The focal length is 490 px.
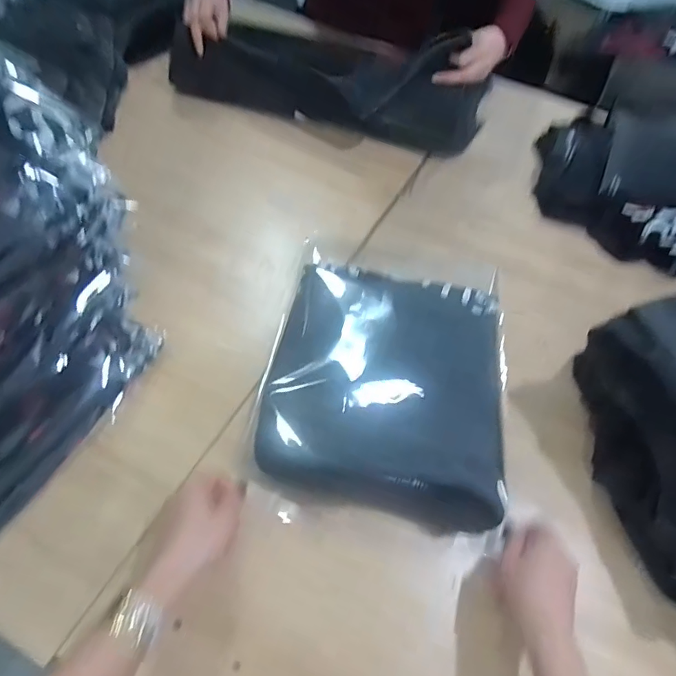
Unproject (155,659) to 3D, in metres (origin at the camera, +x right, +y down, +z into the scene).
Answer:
(-0.164, 0.289, 0.436)

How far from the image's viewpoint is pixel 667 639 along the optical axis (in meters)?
0.46

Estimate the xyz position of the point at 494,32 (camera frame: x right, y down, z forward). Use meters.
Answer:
(0.248, -0.484, 0.767)

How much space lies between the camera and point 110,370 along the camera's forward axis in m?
0.57

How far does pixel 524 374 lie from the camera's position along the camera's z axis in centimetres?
62.3

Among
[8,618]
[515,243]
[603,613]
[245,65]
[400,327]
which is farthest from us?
[245,65]

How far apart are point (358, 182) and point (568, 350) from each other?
0.45 meters

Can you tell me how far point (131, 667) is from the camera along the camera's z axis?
34.7cm

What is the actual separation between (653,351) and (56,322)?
0.60 m

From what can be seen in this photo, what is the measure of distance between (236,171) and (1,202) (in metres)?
0.47

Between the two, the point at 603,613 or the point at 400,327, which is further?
the point at 400,327

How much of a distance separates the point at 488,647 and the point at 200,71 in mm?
950

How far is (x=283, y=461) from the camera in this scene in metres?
0.51

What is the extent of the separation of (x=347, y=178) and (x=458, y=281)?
0.30 m

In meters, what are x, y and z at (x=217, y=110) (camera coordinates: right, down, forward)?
(-0.218, -0.413, 0.881)

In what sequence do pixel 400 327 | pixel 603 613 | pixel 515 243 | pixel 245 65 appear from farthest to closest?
pixel 245 65
pixel 515 243
pixel 400 327
pixel 603 613

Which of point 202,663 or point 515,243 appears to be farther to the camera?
point 515,243

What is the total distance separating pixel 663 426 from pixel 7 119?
0.63 meters

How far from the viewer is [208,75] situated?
0.87 meters

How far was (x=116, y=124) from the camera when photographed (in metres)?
0.85

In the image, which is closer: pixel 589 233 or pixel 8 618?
pixel 8 618

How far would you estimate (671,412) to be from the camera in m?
0.45

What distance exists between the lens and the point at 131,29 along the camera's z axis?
92.2cm
